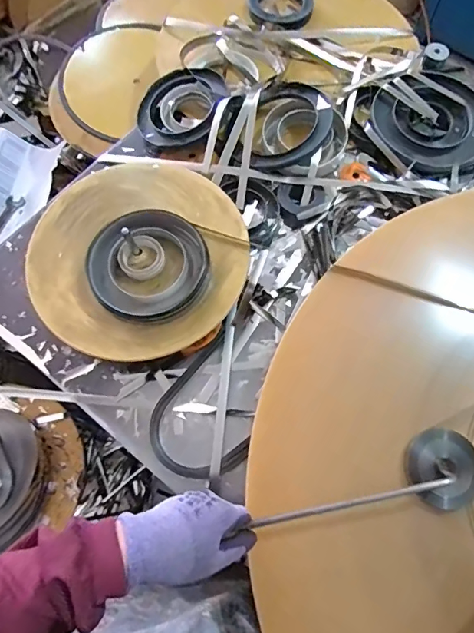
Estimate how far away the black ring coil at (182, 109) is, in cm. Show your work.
Opposite edges: (144, 95), (228, 95)
Real size ≈ 13.6 cm
Size in the image = 228 − 144 = 84 px
Focal length ≈ 430 px
Distance from the camera = focal length × real size / size in the image = 430 × 13.6 / 84 = 69.6 cm
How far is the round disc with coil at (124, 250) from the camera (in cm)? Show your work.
Opposite edges: (24, 261), (250, 261)
Real size ≈ 30.0 cm
Size in the image = 250 − 24 = 226 px
Distance from the camera = focal length × real size / size in the image = 430 × 30.0 / 226 = 57.1 cm
